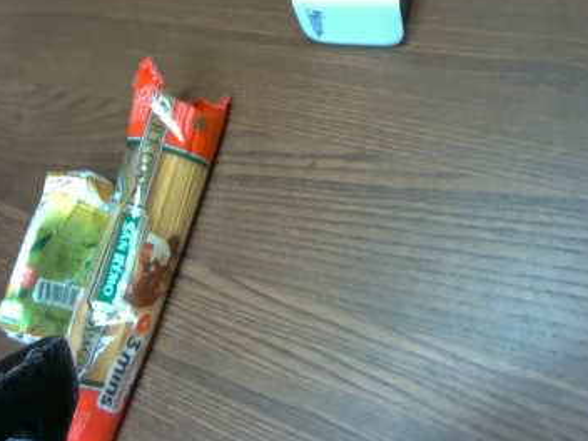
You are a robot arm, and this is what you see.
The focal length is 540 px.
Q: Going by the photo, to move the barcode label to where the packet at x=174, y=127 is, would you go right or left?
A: right
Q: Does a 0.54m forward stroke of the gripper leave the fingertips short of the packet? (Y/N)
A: N
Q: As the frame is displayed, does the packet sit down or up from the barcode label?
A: up
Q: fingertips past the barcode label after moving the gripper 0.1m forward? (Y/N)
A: N
